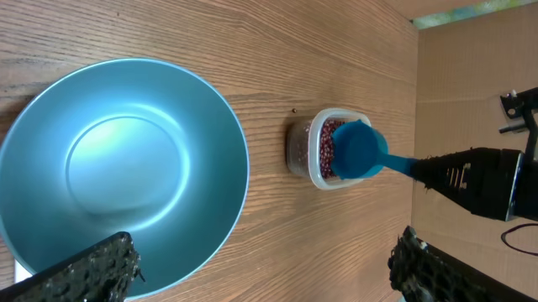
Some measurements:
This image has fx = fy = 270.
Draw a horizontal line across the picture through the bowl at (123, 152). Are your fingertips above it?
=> No.
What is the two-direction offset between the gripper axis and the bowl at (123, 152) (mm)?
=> left by 128, down by 34
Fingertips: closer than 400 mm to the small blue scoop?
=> Yes.
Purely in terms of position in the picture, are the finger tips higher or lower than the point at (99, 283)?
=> Higher.
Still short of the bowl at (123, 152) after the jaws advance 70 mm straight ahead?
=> Yes.
